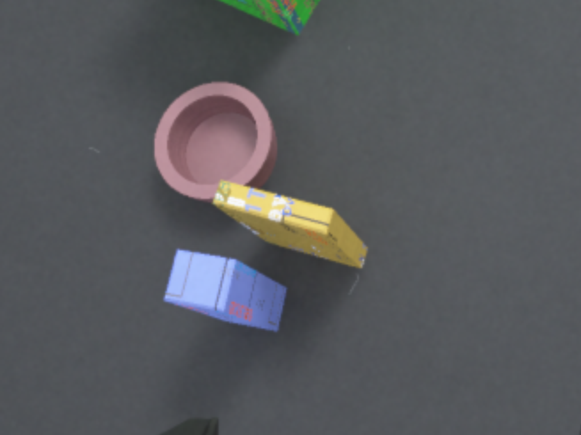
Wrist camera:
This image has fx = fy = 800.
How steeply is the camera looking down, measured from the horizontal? ~70°.
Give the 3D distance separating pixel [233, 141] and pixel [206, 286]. ~0.082 m.
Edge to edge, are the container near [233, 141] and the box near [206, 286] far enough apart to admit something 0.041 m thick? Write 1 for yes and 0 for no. 0
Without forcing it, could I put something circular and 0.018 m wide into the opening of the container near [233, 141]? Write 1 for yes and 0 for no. 1
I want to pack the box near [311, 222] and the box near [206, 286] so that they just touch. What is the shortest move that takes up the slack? ~0.014 m.
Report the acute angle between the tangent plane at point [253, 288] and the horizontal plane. ~90°.
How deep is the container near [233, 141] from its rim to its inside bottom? ~0.013 m.
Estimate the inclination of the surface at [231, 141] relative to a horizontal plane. ~0°.
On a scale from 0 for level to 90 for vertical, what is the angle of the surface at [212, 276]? ~0°.
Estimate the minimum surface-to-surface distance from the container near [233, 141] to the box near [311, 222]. ~0.011 m.
